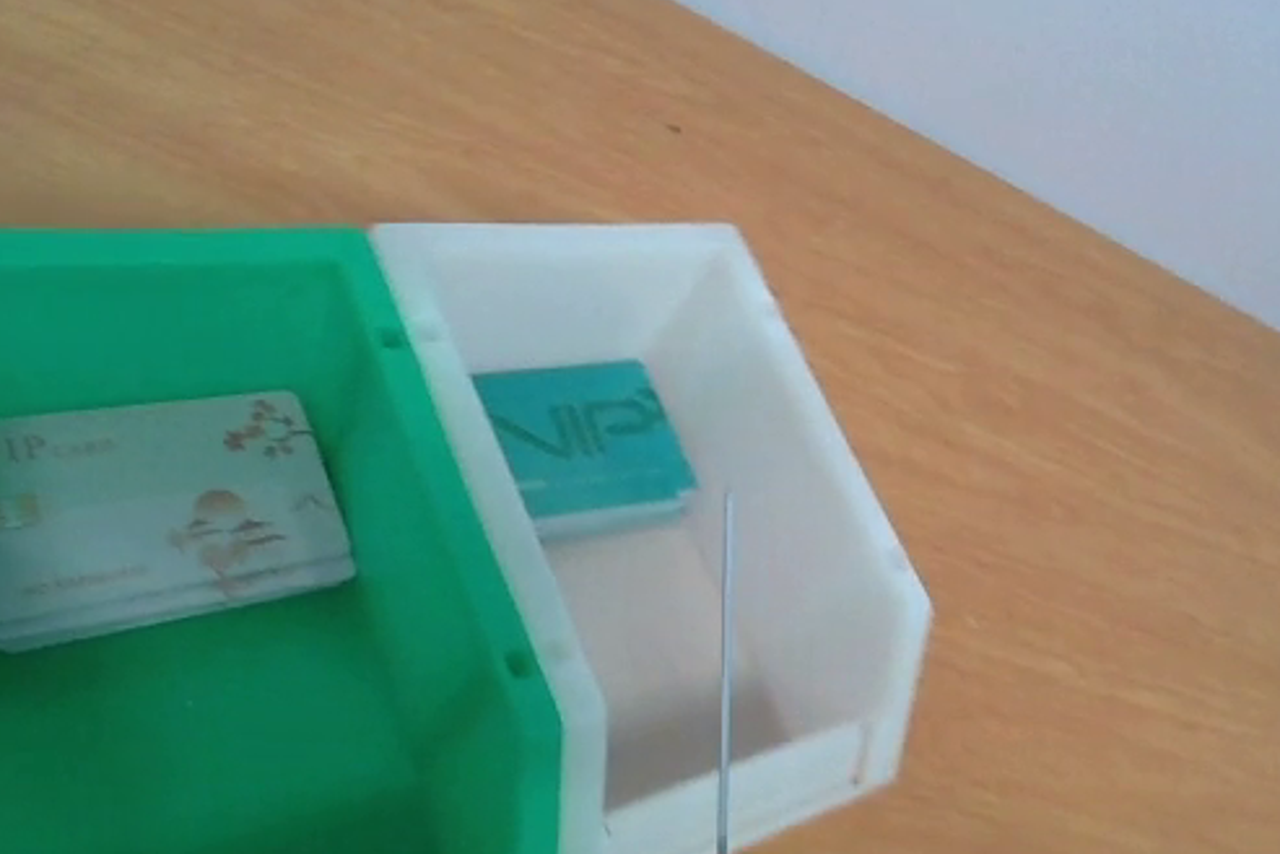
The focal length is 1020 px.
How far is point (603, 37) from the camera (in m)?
0.472
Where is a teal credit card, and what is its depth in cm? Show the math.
Pixel: (593, 447)
Opposite edges: (558, 367), (624, 525)
Span in pixels = √((624 − 558)² + (525 − 367)²) = 171 px
Physical span ≈ 5.8 cm
Distance = focal length × physical span ÷ span in pixels = 1020 × 5.8 ÷ 171 = 34.6 cm
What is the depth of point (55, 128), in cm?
32.2
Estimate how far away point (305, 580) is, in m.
0.272
